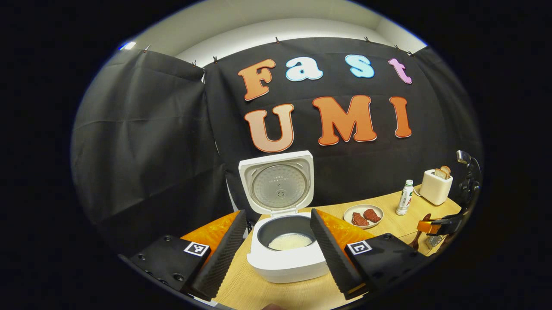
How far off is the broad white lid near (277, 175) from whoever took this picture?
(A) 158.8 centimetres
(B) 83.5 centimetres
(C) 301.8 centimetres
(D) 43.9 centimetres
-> D
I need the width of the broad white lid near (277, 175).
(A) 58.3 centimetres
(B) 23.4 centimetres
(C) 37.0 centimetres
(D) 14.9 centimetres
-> B
